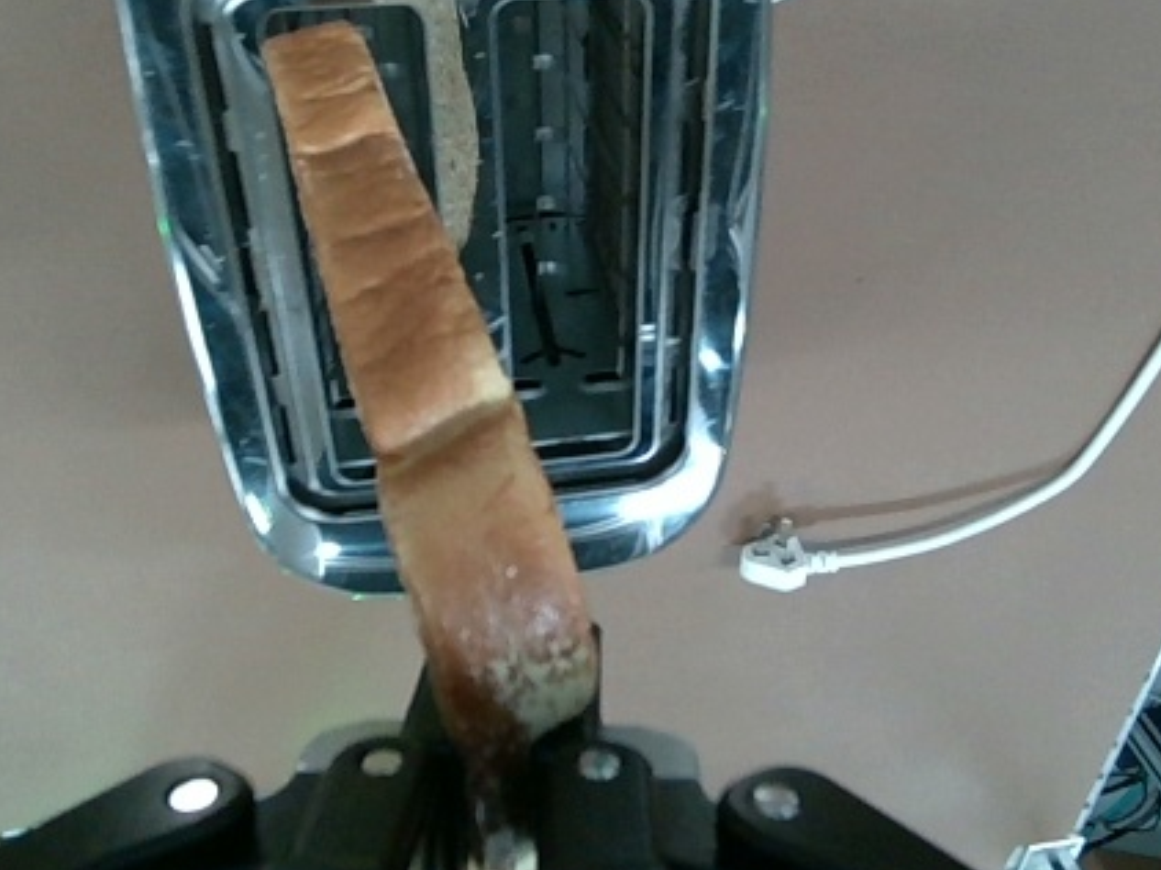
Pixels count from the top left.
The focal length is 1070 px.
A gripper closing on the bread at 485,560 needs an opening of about 1.9 cm.
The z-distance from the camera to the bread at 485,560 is 12.3 cm.
